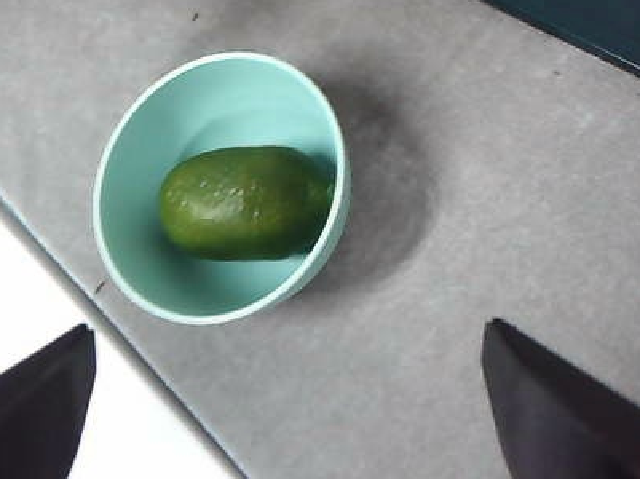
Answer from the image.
(1) Q: lateral offset of the avocado from the end effector's fingertips. Tell me briefly.
Solution: That's 0.8 inches left.
(2) What depth does the camera see the avocado at? Tell me briefly.
Solution: 11.9 inches, roughly.
